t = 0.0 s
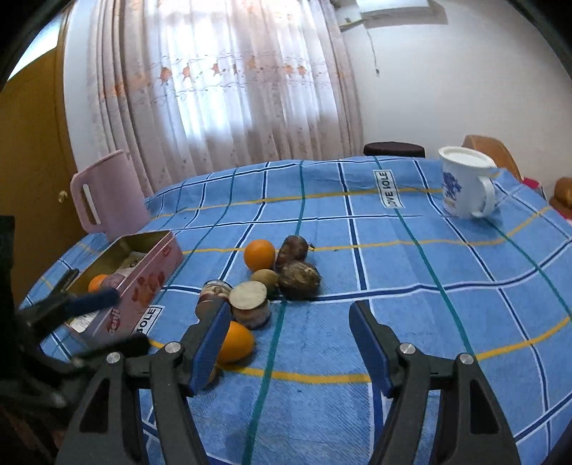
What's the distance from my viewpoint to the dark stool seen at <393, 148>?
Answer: 167.3 cm
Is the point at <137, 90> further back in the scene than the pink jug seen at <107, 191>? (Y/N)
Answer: Y
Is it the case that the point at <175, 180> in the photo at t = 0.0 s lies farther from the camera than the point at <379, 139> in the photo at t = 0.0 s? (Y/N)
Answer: N
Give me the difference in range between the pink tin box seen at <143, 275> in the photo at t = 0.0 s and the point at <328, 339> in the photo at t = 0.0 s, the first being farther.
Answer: 6.3 cm
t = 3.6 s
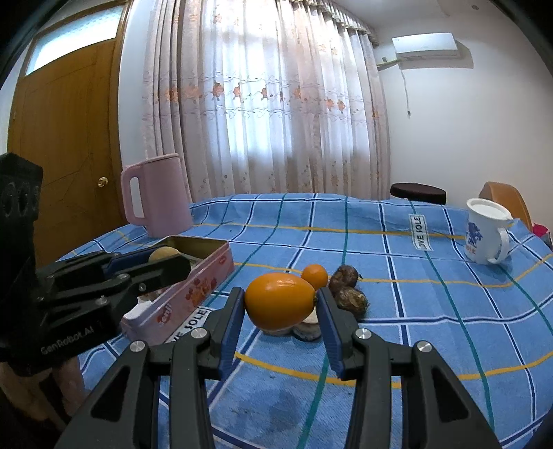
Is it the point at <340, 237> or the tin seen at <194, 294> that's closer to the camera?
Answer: the tin seen at <194, 294>
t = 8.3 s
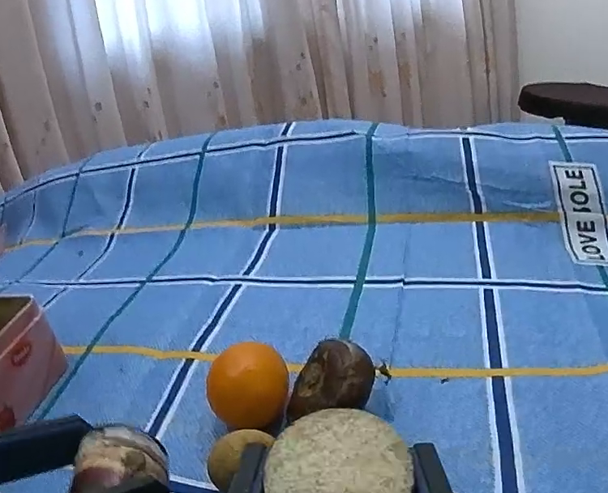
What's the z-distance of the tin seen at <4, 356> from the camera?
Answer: 22.4 cm
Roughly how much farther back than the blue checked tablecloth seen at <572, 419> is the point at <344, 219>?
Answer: 19.9 cm
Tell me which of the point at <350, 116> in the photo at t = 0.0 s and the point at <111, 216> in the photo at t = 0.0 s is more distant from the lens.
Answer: the point at <350, 116> in the photo at t = 0.0 s
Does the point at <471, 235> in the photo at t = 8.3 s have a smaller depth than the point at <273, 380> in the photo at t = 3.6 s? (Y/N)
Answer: N
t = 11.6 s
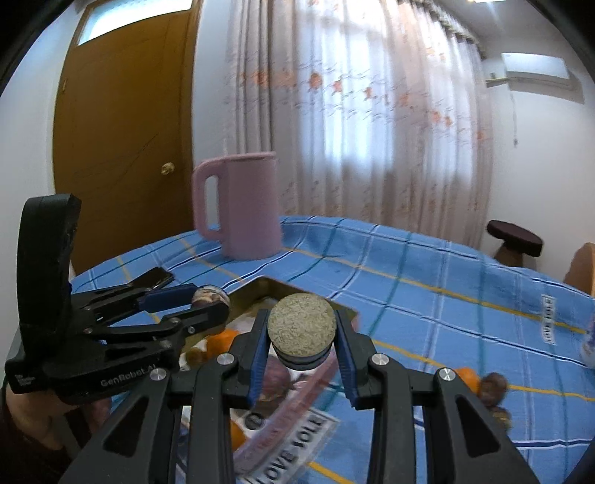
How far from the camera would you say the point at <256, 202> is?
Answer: 43.2 cm
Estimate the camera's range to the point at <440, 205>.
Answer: 152.1 cm
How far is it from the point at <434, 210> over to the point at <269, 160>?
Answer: 154.8 cm
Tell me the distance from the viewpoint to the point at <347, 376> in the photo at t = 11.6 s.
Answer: 7.8 cm
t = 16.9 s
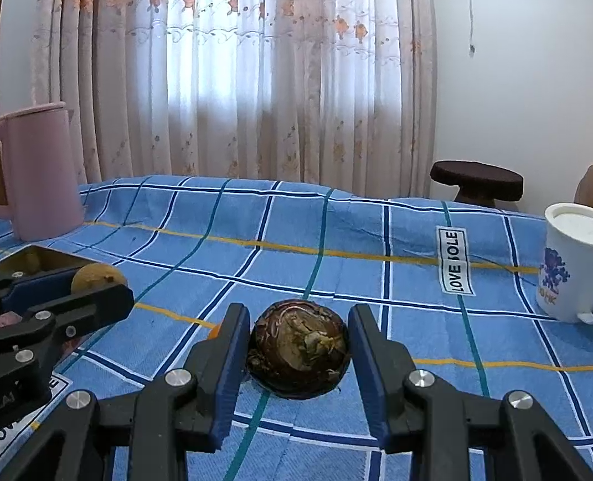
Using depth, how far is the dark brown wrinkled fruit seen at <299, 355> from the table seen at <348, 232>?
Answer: 30.1 cm
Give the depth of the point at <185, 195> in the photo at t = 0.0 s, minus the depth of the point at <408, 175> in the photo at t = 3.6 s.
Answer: -159.7 cm
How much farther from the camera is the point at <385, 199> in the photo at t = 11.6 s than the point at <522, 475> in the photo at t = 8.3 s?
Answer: 119.4 cm
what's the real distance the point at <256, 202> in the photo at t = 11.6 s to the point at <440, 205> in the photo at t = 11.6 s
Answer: 164.2 cm
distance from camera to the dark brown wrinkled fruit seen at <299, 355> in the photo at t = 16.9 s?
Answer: 11.0 cm
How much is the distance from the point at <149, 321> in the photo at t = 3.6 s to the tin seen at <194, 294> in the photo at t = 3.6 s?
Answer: 7.6 cm
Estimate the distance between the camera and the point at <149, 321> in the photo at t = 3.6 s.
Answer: 17.5 cm
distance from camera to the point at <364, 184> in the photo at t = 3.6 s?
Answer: 201.2 cm
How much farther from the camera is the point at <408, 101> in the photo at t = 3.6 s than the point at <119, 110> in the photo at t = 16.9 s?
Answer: 73.8 cm
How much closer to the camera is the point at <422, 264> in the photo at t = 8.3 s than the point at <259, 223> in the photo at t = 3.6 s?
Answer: 19.5 cm
